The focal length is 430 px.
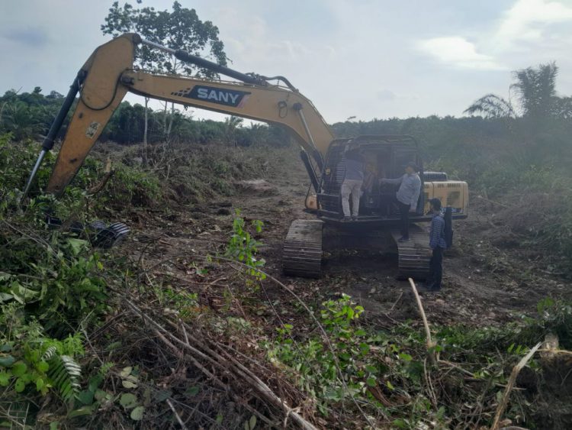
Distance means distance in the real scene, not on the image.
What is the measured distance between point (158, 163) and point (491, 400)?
36.4ft

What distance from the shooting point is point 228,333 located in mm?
3281

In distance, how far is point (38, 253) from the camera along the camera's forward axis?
407cm

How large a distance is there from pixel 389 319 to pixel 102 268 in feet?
11.3

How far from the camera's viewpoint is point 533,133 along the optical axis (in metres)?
18.3

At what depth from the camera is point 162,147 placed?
13.9 meters

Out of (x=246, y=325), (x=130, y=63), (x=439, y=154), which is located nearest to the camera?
(x=246, y=325)

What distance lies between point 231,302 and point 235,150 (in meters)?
17.4

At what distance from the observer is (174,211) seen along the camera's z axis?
423 inches

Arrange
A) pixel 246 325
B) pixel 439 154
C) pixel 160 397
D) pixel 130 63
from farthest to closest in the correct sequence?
1. pixel 439 154
2. pixel 130 63
3. pixel 246 325
4. pixel 160 397

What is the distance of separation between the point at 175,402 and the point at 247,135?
92.5ft

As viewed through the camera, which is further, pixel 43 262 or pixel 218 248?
pixel 218 248

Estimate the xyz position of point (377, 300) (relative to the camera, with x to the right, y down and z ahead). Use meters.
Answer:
(1.30, 1.22, 6.11)

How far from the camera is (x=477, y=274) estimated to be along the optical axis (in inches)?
310

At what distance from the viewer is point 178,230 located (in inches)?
355

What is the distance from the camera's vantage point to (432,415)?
297cm

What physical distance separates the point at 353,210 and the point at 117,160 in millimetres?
7644

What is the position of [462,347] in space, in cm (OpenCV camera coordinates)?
(171, 128, 414)

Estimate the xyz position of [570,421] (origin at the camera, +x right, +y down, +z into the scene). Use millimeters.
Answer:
(2026, 1469, 3053)

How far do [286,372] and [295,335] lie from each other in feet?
5.55

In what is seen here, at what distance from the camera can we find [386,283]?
22.4 feet

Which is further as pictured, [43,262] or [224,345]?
[43,262]

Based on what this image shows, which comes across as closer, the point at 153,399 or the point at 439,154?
the point at 153,399
